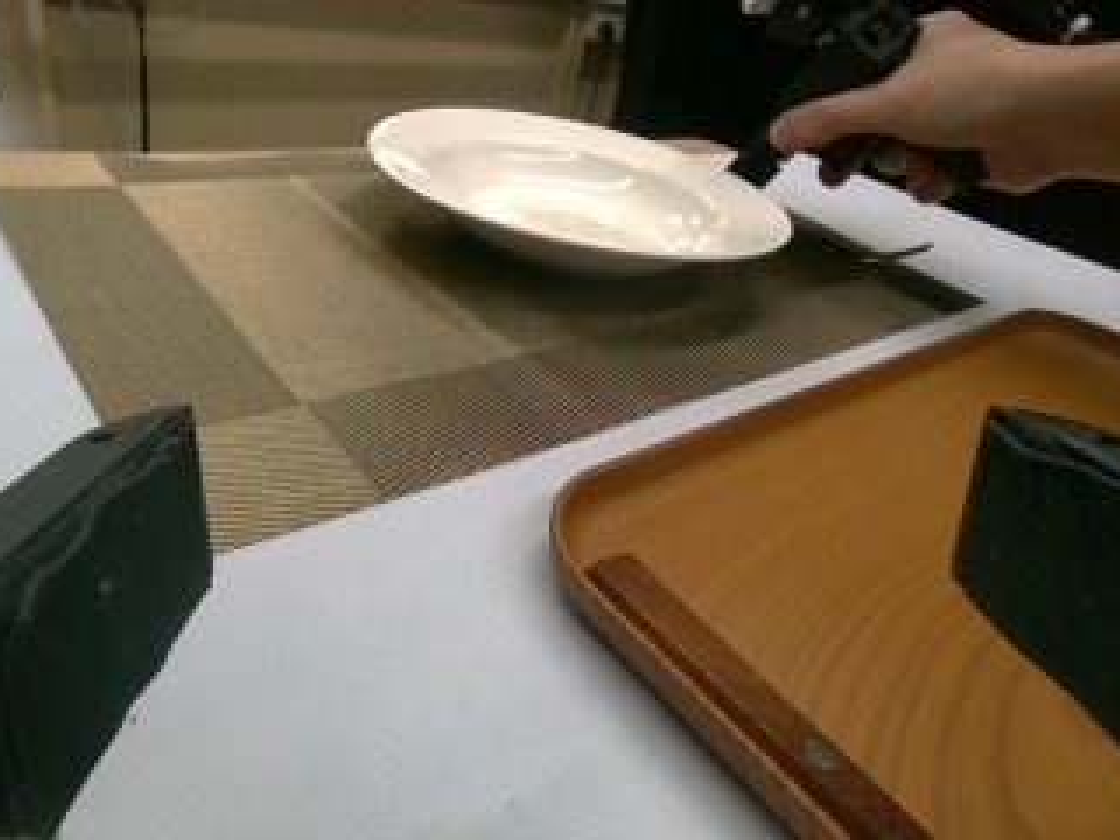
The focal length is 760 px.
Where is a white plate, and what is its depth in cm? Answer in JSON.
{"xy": [582, 187], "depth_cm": 44.7}
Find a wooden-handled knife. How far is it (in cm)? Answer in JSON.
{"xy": [757, 698], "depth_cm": 15.7}
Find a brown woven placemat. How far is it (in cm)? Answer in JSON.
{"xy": [285, 299], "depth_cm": 29.5}
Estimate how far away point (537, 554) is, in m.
0.201
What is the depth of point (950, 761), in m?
0.166
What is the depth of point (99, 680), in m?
0.070
